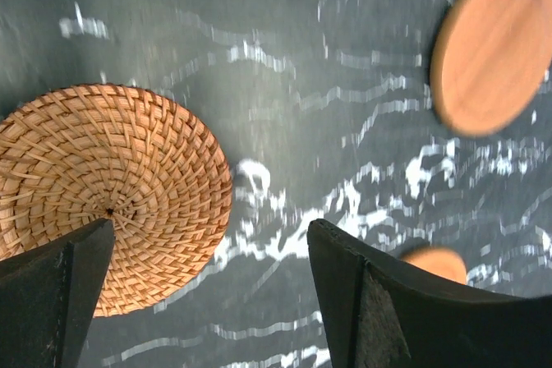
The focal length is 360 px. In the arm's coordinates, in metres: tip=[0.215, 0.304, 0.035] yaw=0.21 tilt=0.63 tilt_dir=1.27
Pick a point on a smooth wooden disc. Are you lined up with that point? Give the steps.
Smooth wooden disc: at (497, 35)
Spot straight below the gripper: (198, 214)
Error right in the image ≈ 0.173 m
Error up in the image ≈ 0.079 m
Image right, in the arm's axes = (cos(yaw), sin(yaw)) = (cos(0.21), sin(0.21)) = (0.978, 0.208)
Image up, in the arm's axes = (-sin(yaw), cos(yaw)) = (-0.208, 0.978)
Move = error right × image right + error up × image up = 0.173 × (0.978, 0.208) + 0.079 × (-0.208, 0.978) = (0.153, 0.113) m
Goal = tip + move = (0.215, 0.304) + (0.153, 0.113) = (0.368, 0.417) m
Length of the move = √(0.153² + 0.113²) = 0.190 m
Lined up (within 0.02 m)? 0.190 ≥ 0.02, so no
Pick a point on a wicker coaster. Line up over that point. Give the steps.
Wicker coaster: at (100, 151)
Spot straight below the gripper: (198, 214)
Error right in the image ≈ -0.038 m
Error up in the image ≈ 0.032 m
Image right, in the arm's axes = (cos(yaw), sin(yaw)) = (cos(0.21), sin(0.21)) = (0.978, 0.208)
Image up, in the arm's axes = (-sin(yaw), cos(yaw)) = (-0.208, 0.978)
Move = error right × image right + error up × image up = -0.038 × (0.978, 0.208) + 0.032 × (-0.208, 0.978) = (-0.044, 0.023) m
Goal = tip + move = (0.215, 0.304) + (-0.044, 0.023) = (0.171, 0.327) m
Length of the move = √((-0.044)² + 0.023²) = 0.050 m
Lined up to begin with (within 0.02 m)? 0.050 ≥ 0.02, so no
